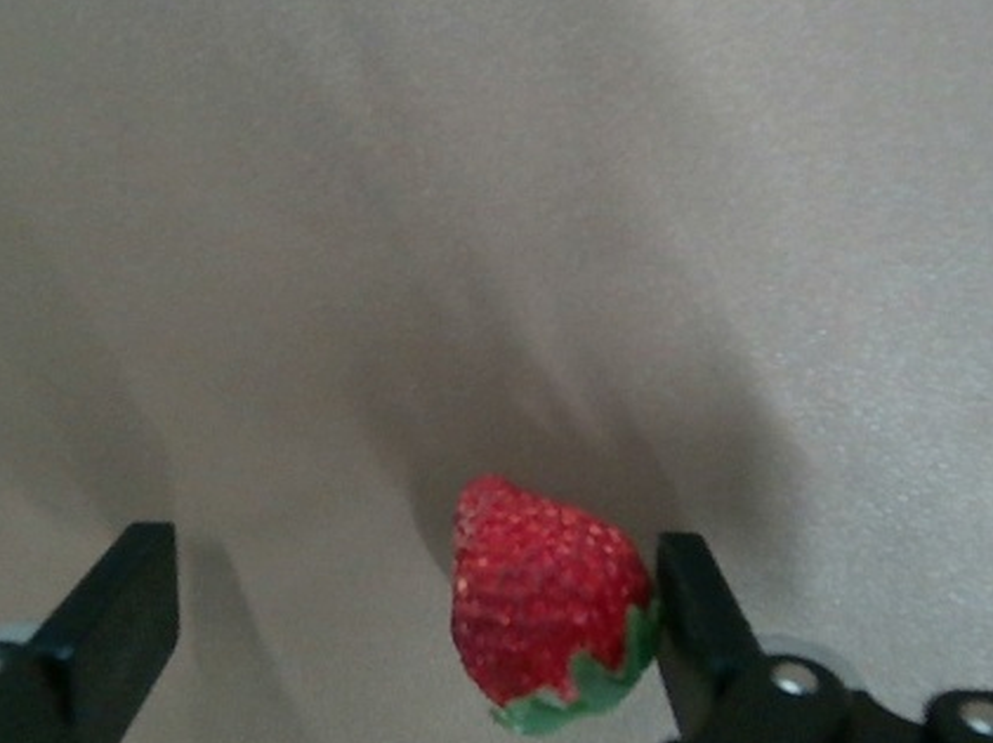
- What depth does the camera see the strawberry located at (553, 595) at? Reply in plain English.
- The distance from the camera to the strawberry located at (553, 595) is 12.6 centimetres.
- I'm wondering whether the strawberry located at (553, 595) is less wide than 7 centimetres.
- yep
